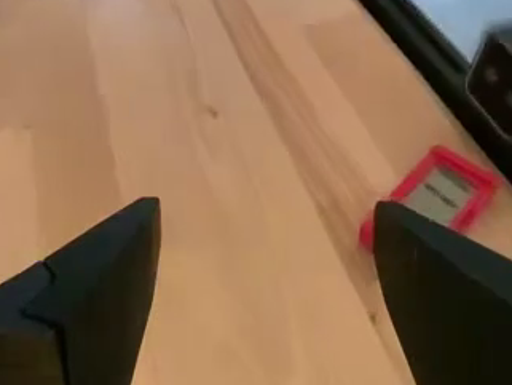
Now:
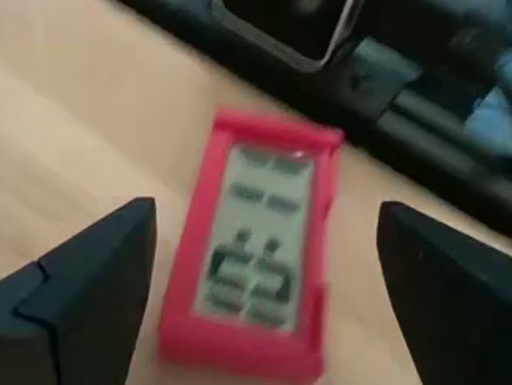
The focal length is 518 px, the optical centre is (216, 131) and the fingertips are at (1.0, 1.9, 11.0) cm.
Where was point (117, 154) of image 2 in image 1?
[375, 145]
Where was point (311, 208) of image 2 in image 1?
[461, 211]
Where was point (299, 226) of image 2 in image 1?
[451, 215]
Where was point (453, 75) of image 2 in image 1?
out of view
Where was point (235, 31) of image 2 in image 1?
[472, 103]
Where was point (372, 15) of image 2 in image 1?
out of view
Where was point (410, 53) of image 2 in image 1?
out of view
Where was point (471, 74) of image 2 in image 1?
out of view
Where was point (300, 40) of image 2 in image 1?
[503, 121]
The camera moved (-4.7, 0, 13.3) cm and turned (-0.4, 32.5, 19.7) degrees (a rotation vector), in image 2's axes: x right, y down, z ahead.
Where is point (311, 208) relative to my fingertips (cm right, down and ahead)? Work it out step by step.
In image 1: (461, 211)
Lens distortion: small
Without the rotation = (461, 211) rotated by (0.4, -32.5, -19.7) degrees = (166, 169)
Parallax in x = 166 - 311 = -145 px
Pixels from centre = 166 - 216 = -50 px
Depth = (focal length * move right - pixels from centre * move ahead) / parallax = (518 * (-4.7) - (-50) * 13.3) / (-145) = (-2434.6 - (-665)) / (-145) = -1769.6 / (-145) = 12.2 cm
Right of the camera = (x - centre x) * depth / focal length = (311 - 216) * 12.2 / 518 = 2.2 cm
Down from the camera = (y - centre y) * depth / focal length = (208 - 131) * 12.2 / 518 = 1.8 cm
From the fingertips = (right, down, depth) - fingertips = (2.2, 1.8, 12.2) - (1.0, 1.9, 11.0) = (1.2, -0.1, 1.2) cm
If I closed now, would that point be between the fingertips? maybe
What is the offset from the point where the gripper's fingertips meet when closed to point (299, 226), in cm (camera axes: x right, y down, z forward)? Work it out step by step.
In image 1: (451, 215)
Lens distortion: small
Without the rotation = (451, 215) rotated by (0.4, -32.5, -19.7) degrees = (160, 176)
Parallax in x = 160 - 299 = -139 px
Pixels from centre = 160 - 216 = -56 px
Depth = (focal length * move right - pixels from centre * move ahead) / parallax = (518 * (-4.7) - (-56) * 13.3) / (-139) = (-2434.6 - (-744.8)) / (-139) = -1689.8 / (-139) = 12.2 cm
Right of the camera = (x - centre x) * depth / focal length = (299 - 216) * 12.2 / 518 = 2.0 cm
Down from the camera = (y - centre y) * depth / focal length = (226 - 131) * 12.2 / 518 = 2.2 cm
From the fingertips = (right, down, depth) - fingertips = (2.0, 2.2, 12.2) - (1.0, 1.9, 11.0) = (1.0, 0.3, 1.2) cm
If I closed now, would that point be between the fingertips? maybe
